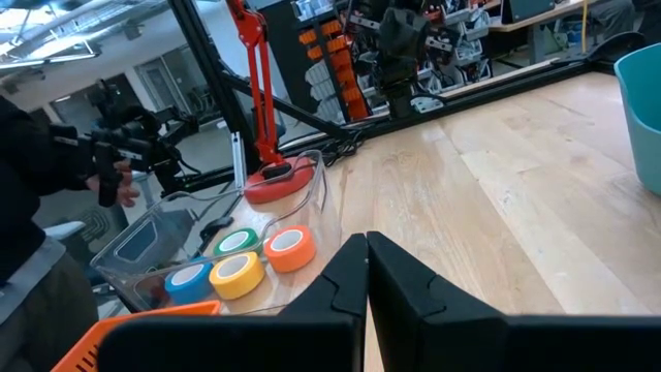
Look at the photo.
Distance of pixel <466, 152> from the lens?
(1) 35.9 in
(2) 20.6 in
2

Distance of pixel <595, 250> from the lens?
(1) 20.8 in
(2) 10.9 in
2

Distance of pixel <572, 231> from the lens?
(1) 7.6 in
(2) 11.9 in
2

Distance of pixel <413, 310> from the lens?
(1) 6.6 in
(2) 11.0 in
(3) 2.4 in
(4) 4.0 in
3

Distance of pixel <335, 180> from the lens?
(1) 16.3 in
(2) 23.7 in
2

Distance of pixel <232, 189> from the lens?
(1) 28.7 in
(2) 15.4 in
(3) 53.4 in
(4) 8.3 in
1

